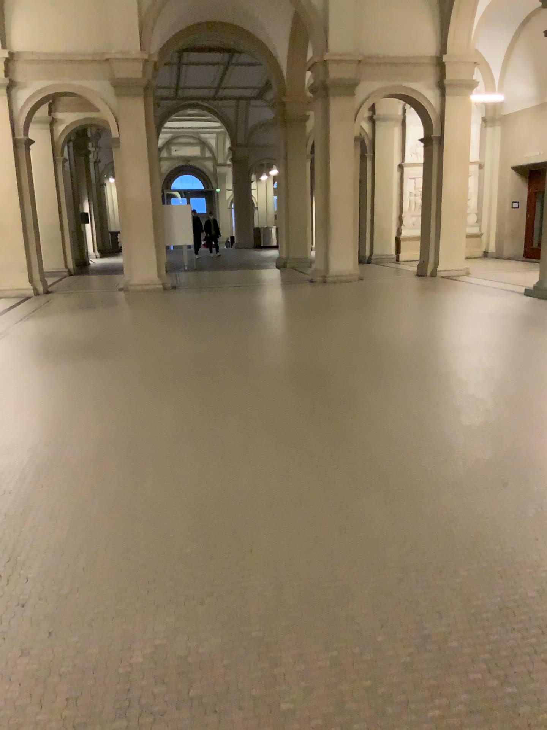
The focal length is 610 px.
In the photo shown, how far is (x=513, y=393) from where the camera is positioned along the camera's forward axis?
4.99m

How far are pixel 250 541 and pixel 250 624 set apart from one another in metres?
0.59

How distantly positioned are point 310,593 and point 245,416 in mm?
2335

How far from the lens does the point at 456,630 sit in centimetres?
220

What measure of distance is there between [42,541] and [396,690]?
178 centimetres

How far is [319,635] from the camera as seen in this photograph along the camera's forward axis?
2189mm

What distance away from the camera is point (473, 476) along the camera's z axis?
3.48 m

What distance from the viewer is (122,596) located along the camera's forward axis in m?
2.45

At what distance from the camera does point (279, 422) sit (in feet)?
14.9

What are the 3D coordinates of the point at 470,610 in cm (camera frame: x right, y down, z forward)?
(76, 97, 231)

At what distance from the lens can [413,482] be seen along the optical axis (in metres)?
3.43

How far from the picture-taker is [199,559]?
2707mm

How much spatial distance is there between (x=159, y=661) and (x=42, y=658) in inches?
16.5

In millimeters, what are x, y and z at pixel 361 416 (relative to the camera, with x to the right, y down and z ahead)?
(679, 450, 4586)

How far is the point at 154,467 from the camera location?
3725mm

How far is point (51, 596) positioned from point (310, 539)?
1153 millimetres

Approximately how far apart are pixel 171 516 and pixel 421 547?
4.09 ft

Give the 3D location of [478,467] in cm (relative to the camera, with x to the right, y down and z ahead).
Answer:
(123, 66, 360)
